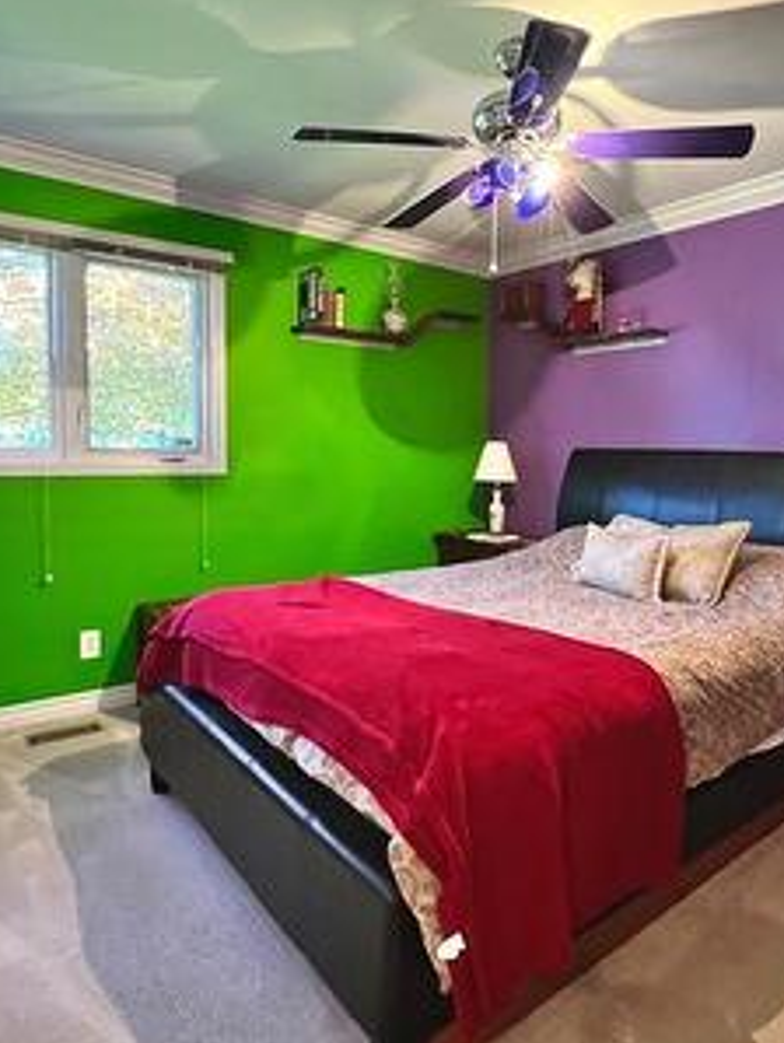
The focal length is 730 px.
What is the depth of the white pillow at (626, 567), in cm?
290.2
